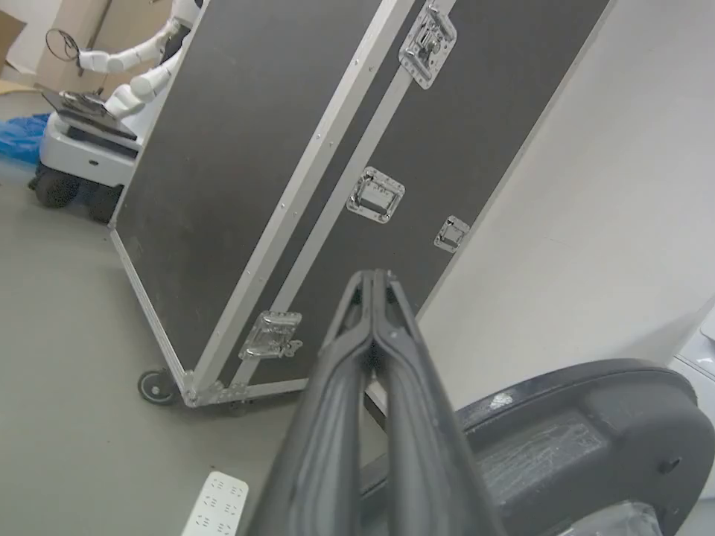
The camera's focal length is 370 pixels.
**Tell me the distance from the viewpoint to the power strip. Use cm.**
79.8

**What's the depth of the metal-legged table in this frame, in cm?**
no metal-legged table in this image

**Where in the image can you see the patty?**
not in frame

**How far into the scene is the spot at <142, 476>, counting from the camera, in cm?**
80.2

